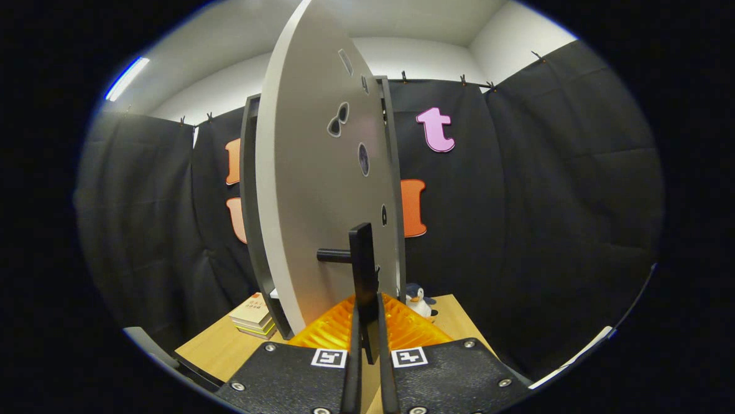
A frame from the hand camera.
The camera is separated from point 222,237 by 90.2 cm.
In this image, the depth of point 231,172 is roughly 89.6 cm.
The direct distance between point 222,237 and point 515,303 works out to 164.6 cm.
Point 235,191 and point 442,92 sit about 126.3 cm from each other.
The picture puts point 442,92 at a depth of 90.5 cm.
